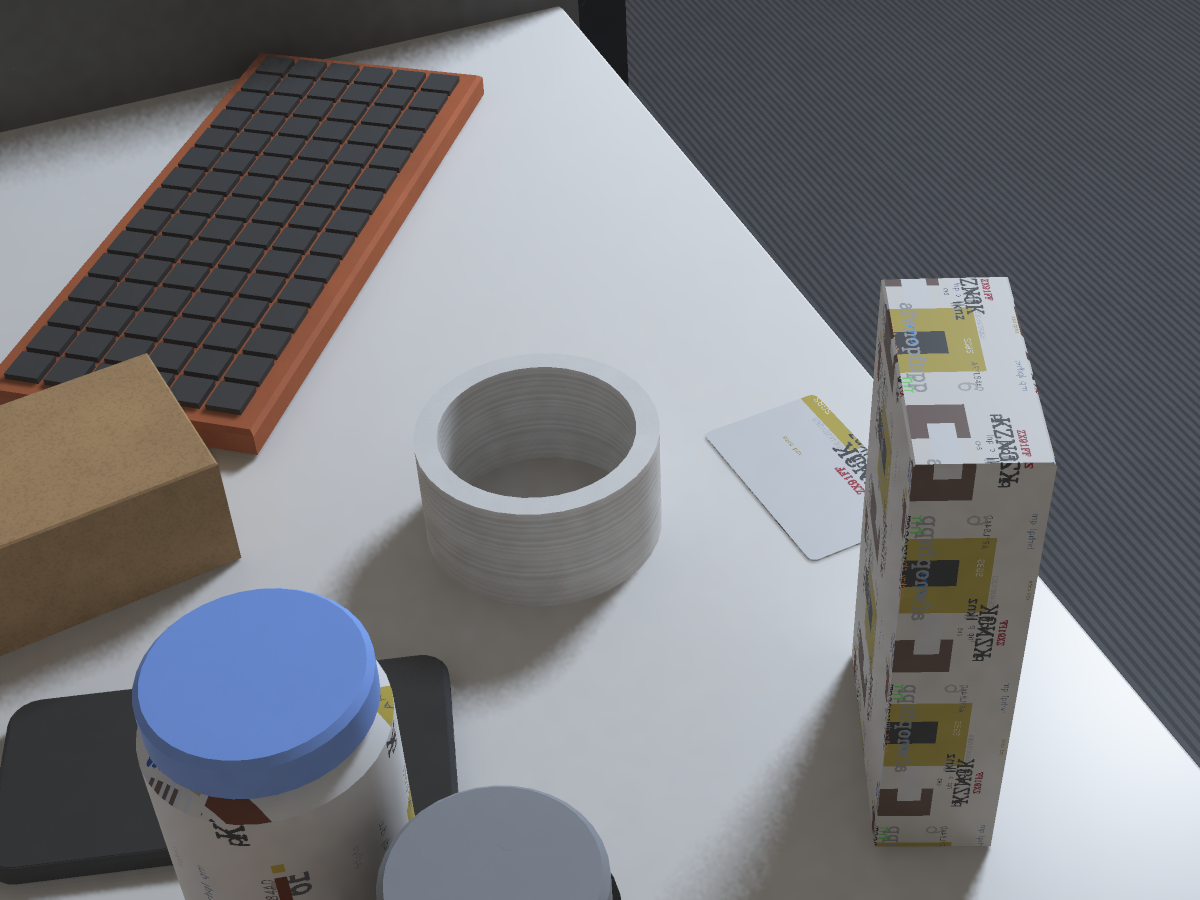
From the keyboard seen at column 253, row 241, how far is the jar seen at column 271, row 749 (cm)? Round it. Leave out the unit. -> 43
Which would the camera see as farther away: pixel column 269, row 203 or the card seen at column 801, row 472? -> pixel column 269, row 203
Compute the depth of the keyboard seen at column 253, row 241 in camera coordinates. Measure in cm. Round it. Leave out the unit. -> 83
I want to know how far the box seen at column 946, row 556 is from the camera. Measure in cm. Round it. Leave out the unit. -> 49
